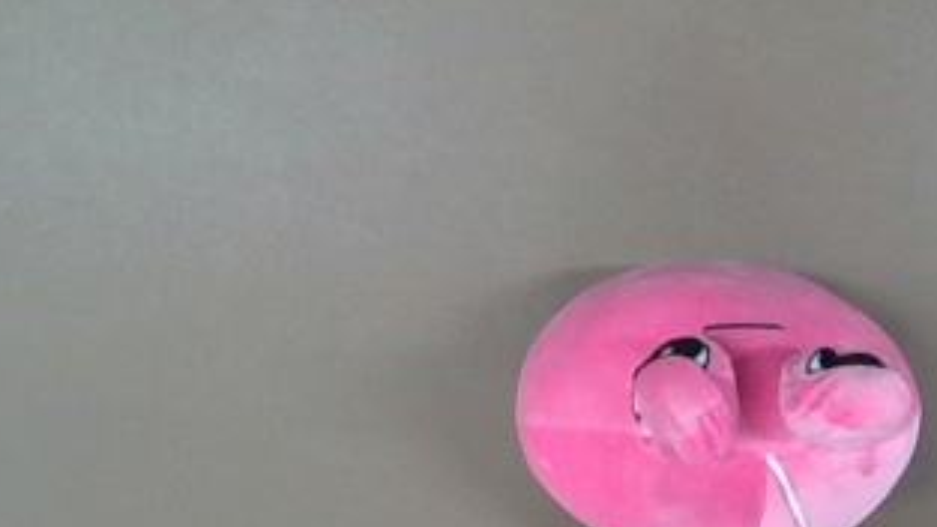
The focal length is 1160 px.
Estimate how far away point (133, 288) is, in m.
0.619
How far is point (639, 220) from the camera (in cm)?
62.9
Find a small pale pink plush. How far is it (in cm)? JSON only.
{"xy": [719, 414], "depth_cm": 44.5}
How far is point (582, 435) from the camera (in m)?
0.525
